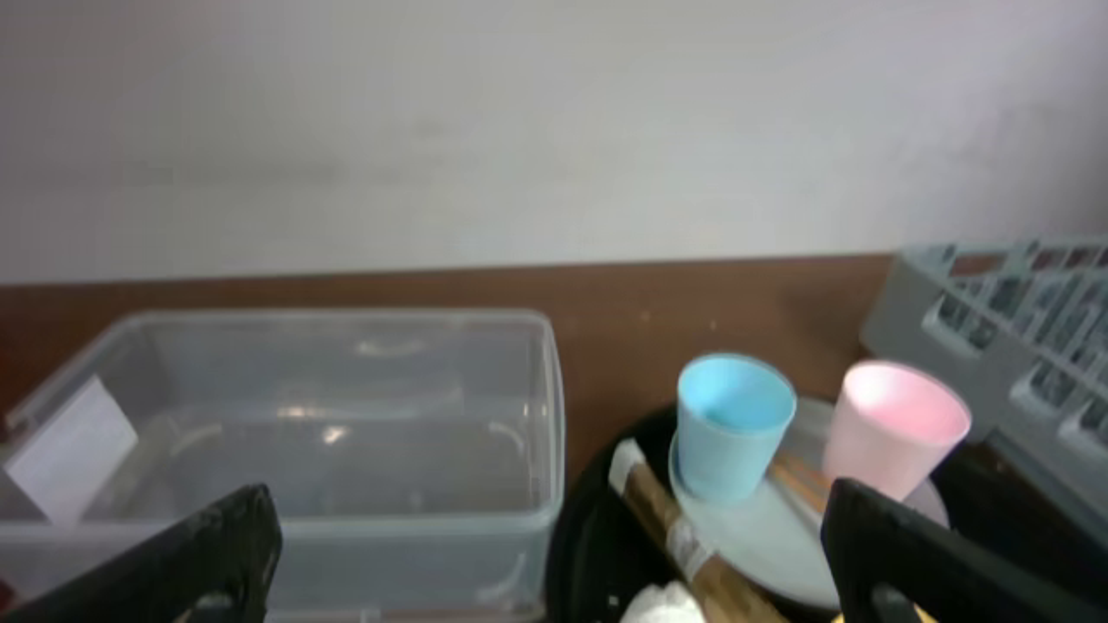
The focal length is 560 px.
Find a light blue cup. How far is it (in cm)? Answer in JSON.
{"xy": [736, 397], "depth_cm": 41.0}
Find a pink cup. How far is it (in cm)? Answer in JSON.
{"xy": [887, 400], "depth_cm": 40.4}
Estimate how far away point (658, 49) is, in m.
0.584
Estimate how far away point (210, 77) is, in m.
0.545
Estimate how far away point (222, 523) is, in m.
0.080
